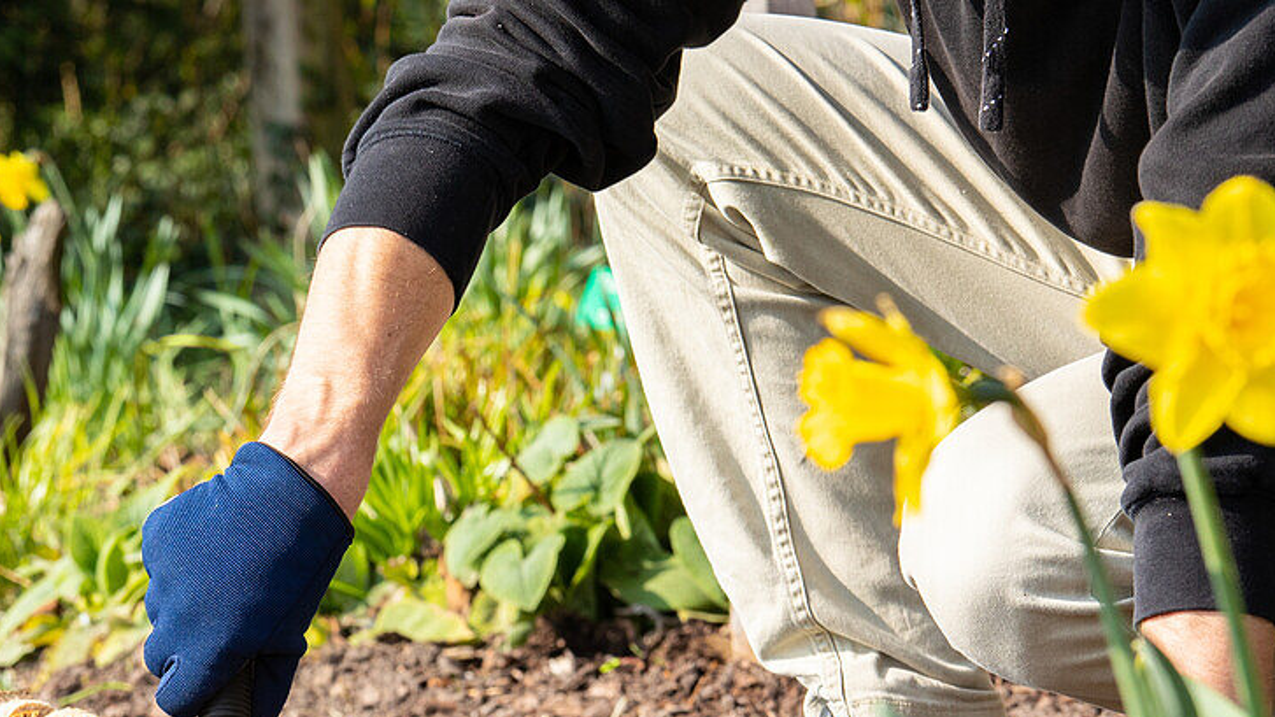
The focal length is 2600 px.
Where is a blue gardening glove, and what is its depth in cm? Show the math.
Pixel: (239, 581)
Opposite edges: (192, 716), (277, 454)
Size in pixels = sqrt((277 - 192)**2 + (716 - 454)**2) = 275 px
Physical size ~ 12.5 cm
Distance = focal length * physical size / size in pixels = 2600 * 12.5 / 275 = 118.2 cm
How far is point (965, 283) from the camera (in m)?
1.431
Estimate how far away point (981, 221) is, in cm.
142.4
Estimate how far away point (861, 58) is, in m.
1.466
